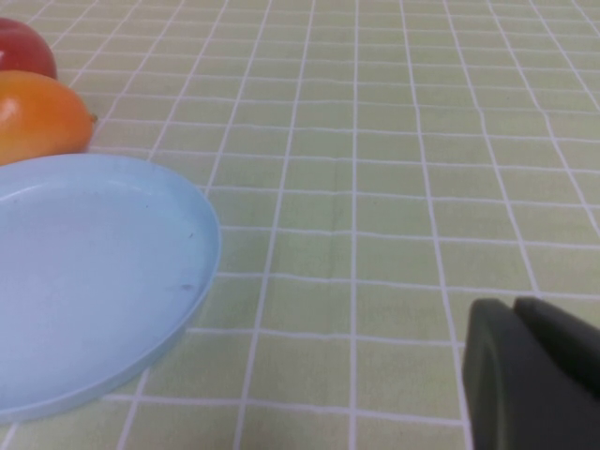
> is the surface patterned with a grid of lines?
Yes, pale lines cross it in a grid.
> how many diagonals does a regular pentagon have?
A regular pentagon has five diagonals.
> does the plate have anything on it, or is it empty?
The part of the plate in view is empty.
> Find out if point (235,292) is farther than 47 centimetres from the camera
no
> How far does point (80,104) lie from the point of view of this shot?
40 centimetres
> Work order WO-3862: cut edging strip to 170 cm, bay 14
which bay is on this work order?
Bay 14
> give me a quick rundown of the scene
A light blue plate sits at the left on a pale green surface with a whitish grid. Behind it are a rounded orange item and a rounded red one, both looking like fruit. A dark gripper part shows in the bottom right corner, and the rest of the surface is clear.
> Report the depth value at the blue plate at (84,272).
32 centimetres
